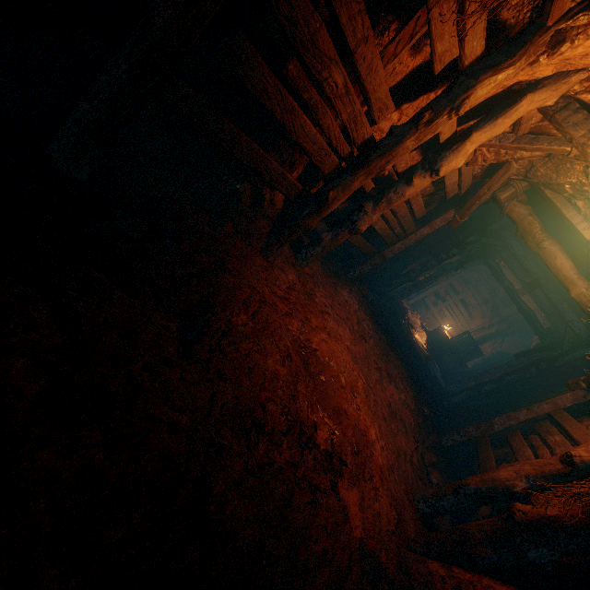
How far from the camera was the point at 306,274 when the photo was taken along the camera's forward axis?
5.45 meters

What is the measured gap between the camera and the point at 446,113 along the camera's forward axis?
3.30 m

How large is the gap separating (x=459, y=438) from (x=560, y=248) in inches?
168

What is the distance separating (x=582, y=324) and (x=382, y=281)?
18.3 ft

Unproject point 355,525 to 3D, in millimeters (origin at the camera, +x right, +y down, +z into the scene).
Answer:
(552, 2110, 2695)

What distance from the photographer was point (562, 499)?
263 centimetres

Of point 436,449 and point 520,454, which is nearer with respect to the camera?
point 520,454

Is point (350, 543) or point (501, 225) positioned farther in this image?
point (501, 225)

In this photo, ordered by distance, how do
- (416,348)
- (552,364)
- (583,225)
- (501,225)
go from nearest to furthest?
(583,225)
(552,364)
(501,225)
(416,348)

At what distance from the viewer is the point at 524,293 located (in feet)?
34.6

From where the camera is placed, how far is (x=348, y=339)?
5590mm

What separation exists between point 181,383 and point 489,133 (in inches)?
194

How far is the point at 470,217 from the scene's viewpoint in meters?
9.38

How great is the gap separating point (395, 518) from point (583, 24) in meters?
5.42

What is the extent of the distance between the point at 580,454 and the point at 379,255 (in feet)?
16.3

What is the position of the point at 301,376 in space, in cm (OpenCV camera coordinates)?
(8, 89, 322)

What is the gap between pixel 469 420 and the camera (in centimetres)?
741

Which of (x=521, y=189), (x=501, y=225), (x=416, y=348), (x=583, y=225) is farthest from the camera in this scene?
(x=416, y=348)

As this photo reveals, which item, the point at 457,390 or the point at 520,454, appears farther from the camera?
the point at 457,390

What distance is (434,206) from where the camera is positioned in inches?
288

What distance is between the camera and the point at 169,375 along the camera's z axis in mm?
2033

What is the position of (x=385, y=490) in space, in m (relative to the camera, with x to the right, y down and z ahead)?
(1.06, 2.29, 3.44)

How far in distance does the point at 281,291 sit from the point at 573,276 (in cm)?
563
